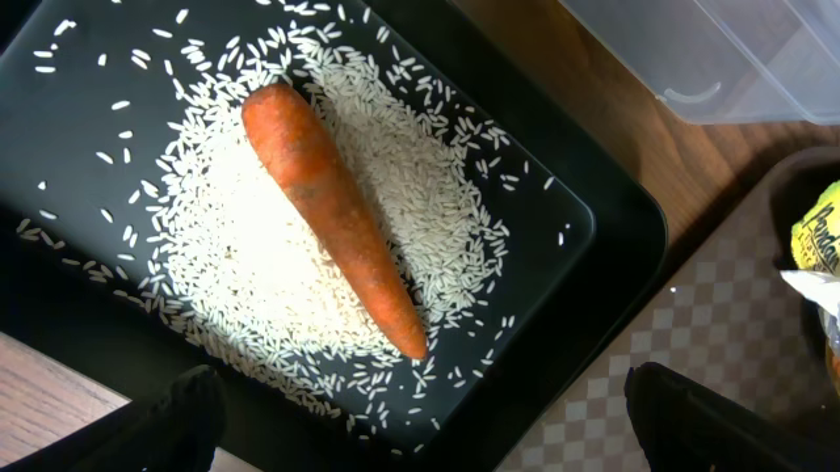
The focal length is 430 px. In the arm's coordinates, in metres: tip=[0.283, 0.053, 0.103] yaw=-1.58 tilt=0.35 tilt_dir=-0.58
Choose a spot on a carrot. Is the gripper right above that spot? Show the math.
Carrot: at (290, 139)
Spot straight below the gripper: (380, 282)
Offset right in the image ≈ -0.034 m
Offset up in the image ≈ 0.059 m
Image right, in the arm's axes = (cos(yaw), sin(yaw)) = (cos(-1.58), sin(-1.58)) = (-0.009, -1.000)
Image up, in the arm's axes = (-sin(yaw), cos(yaw)) = (1.000, -0.009)
Move = offset right · image right + offset up · image up = -0.034 · (-0.009, -1.000) + 0.059 · (1.000, -0.009) = (0.059, 0.033) m
Target = tip + move = (0.283, 0.053) + (0.059, 0.033) = (0.342, 0.086) m
Length of the move = √(0.059² + 0.033²) = 0.068 m
Lined up (within 0.02 m)? 0.068 ≥ 0.02, so no
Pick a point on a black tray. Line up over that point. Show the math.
Black tray: at (62, 316)
Spot straight below the gripper: (380, 282)
Offset right in the image ≈ -0.122 m
Offset up in the image ≈ -0.009 m
Image right, in the arm's axes = (cos(yaw), sin(yaw)) = (cos(-1.58), sin(-1.58)) = (-0.009, -1.000)
Image up, in the arm's axes = (-sin(yaw), cos(yaw)) = (1.000, -0.009)
Move = offset right · image right + offset up · image up = -0.122 · (-0.009, -1.000) + (-0.009) · (1.000, -0.009) = (-0.008, 0.122) m
Target = tip + move = (0.283, 0.053) + (-0.008, 0.122) = (0.275, 0.175) m
Length of the move = √((-0.008)² + 0.122²) = 0.122 m
Lined up before the move (within 0.02 m)? 0.122 ≥ 0.02, so no
